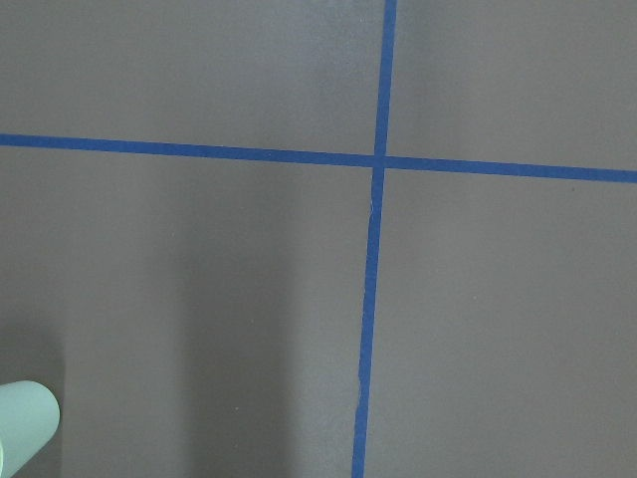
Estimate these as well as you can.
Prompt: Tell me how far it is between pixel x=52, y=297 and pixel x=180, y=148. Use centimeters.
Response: 16.9

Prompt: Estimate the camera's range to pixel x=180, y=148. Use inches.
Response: 15.5

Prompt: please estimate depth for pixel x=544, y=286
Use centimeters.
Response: 38.2

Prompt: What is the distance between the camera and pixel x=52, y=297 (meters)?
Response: 0.396

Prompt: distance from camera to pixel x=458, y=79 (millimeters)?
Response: 387

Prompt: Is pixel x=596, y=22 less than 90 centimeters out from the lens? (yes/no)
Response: Yes

